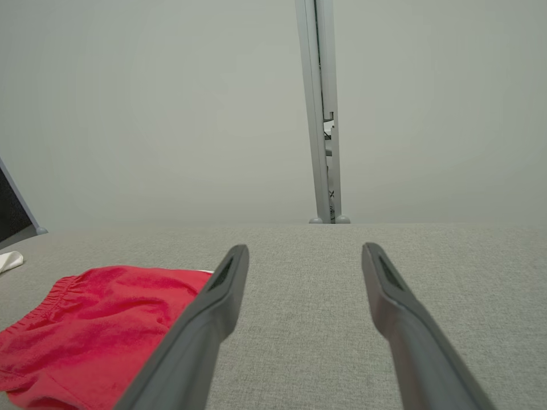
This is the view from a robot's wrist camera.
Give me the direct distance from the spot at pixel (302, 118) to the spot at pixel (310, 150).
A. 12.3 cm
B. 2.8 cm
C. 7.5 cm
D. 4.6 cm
C. 7.5 cm

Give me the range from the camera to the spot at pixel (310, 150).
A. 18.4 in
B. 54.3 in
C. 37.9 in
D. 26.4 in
D. 26.4 in

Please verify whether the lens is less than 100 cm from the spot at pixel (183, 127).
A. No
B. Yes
B. Yes

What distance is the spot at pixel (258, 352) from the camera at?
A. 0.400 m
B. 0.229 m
B. 0.229 m

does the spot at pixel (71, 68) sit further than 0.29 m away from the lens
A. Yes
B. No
A. Yes

